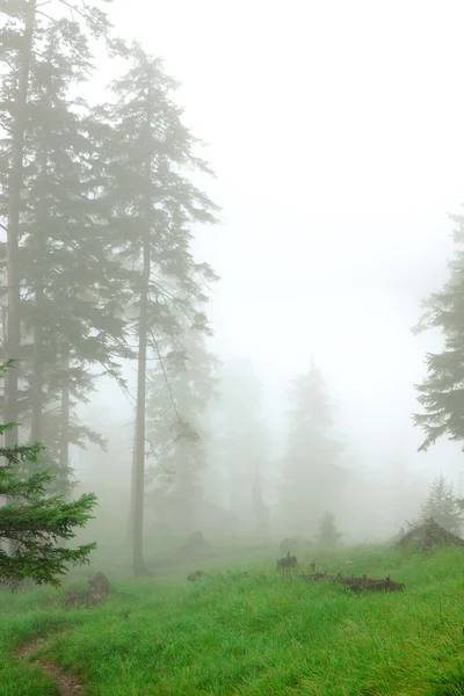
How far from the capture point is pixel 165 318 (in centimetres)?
1744

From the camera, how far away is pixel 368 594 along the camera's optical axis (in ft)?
22.7

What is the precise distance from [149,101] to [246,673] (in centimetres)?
1866

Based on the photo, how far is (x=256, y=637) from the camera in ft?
19.1

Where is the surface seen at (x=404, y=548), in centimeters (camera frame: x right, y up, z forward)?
(442, -513, 1059)

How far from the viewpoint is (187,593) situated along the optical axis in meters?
9.59

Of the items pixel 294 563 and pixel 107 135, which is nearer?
pixel 294 563

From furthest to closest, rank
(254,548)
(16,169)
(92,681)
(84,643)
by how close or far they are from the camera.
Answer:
(254,548) > (16,169) > (84,643) > (92,681)

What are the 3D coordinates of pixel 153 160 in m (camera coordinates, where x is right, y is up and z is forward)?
(-3.29, 7.88, 17.38)

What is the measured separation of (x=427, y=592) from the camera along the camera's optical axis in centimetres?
620

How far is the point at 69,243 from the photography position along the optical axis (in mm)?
14656

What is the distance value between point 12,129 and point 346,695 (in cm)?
1633

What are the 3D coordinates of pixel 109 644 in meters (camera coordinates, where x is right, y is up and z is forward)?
(-1.93, -4.68, 6.52)

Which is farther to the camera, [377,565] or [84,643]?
[377,565]

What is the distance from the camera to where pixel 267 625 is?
623 cm

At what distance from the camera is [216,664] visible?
522 cm

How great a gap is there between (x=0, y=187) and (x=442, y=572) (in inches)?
687

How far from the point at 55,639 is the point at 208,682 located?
3.54 metres

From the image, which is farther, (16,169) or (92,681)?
(16,169)

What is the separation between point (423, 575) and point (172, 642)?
15.4ft

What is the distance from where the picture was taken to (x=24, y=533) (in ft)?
16.3

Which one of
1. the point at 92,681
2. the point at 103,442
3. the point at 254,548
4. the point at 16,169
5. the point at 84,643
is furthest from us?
the point at 254,548

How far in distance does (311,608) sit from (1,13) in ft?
60.4
